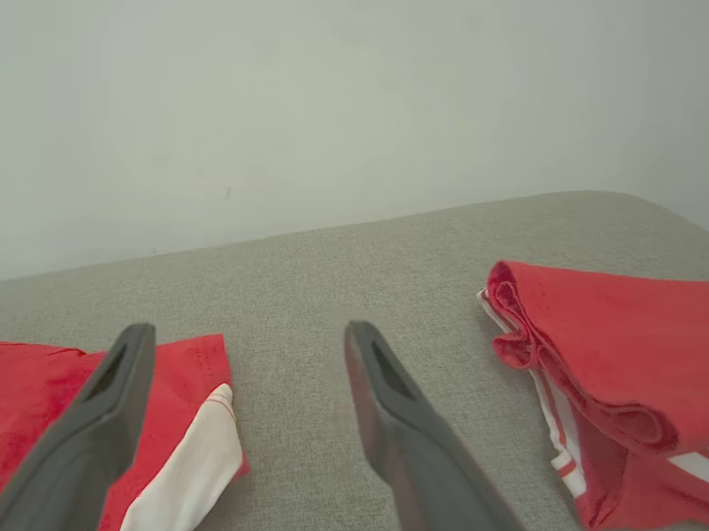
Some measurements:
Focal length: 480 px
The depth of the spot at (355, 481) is 23 centimeters.
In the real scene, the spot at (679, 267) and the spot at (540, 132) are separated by 28 centimeters, point to point.
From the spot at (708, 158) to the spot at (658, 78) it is 14 centimeters.
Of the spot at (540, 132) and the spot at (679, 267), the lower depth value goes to the spot at (679, 267).
